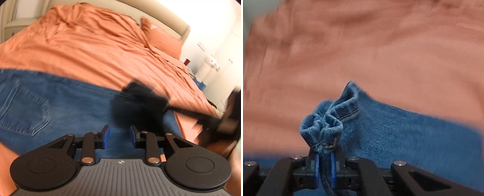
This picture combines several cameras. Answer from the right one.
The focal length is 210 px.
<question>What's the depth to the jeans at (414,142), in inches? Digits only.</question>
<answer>12</answer>
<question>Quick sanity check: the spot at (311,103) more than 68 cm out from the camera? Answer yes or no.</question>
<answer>no</answer>
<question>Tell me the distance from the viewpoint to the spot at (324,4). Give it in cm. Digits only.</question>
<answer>85</answer>
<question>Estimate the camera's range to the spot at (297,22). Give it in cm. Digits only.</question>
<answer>85</answer>
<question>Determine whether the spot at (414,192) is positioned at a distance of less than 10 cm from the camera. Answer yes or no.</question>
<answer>yes</answer>
